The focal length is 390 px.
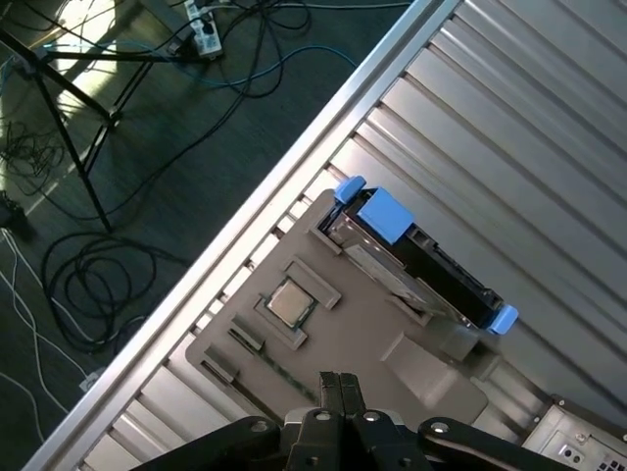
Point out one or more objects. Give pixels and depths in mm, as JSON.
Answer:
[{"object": "grey fixture plate", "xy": [371, 344], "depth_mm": 356}, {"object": "disk", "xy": [423, 263], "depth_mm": 214}, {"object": "processor chip", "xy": [290, 303], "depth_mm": 348}]

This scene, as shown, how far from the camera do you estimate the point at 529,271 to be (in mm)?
372

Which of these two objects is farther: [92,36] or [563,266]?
[92,36]

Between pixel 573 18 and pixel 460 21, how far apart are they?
115 mm

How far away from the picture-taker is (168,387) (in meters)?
0.358

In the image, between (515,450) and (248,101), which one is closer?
(515,450)

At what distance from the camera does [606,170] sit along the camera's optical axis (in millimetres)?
380

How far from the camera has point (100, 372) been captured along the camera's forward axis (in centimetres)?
116.5

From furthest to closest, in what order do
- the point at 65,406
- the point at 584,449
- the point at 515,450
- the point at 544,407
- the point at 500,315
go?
the point at 65,406 → the point at 544,407 → the point at 584,449 → the point at 500,315 → the point at 515,450

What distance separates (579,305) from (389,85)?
28.3cm

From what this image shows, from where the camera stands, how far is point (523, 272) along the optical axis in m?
0.372

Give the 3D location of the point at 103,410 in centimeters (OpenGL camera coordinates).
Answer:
(-19.5, -15.7, -35.6)

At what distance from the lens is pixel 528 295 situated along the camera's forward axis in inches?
14.60

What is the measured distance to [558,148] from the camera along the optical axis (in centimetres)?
38.0

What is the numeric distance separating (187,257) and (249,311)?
0.904 meters

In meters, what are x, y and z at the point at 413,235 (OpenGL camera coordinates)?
(0.056, 0.003, -0.217)

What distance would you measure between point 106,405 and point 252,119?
101.9cm

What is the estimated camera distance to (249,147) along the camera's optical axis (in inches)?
47.92
